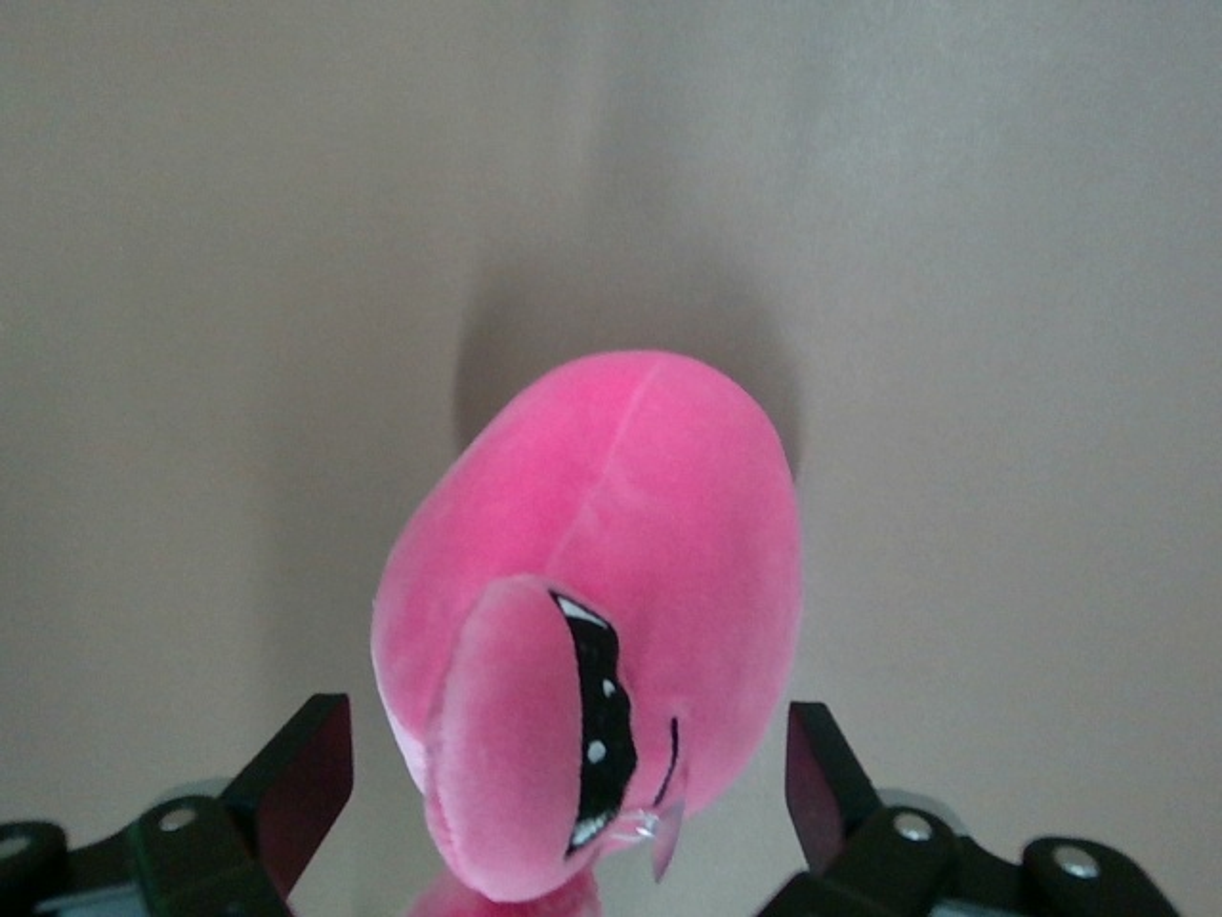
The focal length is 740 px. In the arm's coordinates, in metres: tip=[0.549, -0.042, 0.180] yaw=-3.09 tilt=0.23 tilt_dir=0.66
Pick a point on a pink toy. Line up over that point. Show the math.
Pink toy: pixel (587, 606)
Going straight down, the gripper lands at: (570, 746)
Offset right in the picture: about 0.002 m
Offset up in the picture: about 0.029 m
Picture right, in the arm's axes = (cos(yaw), sin(yaw)) = (cos(-3.09), sin(-3.09)) = (-0.999, -0.052)
Picture up, in the arm's axes = (-sin(yaw), cos(yaw)) = (0.052, -0.999)
Move = offset right * picture right + offset up * picture up = 0.002 * (-0.999, -0.052) + 0.029 * (0.052, -0.999) = (0.000, -0.029) m
Goal = tip + move = (0.549, -0.042) + (0.000, -0.029) = (0.549, -0.071) m
Distance to move = sqrt(0.000^2 + (-0.029)^2) = 0.029 m
Lined up already (within 0.02 m)? 0.029 >= 0.02, so no
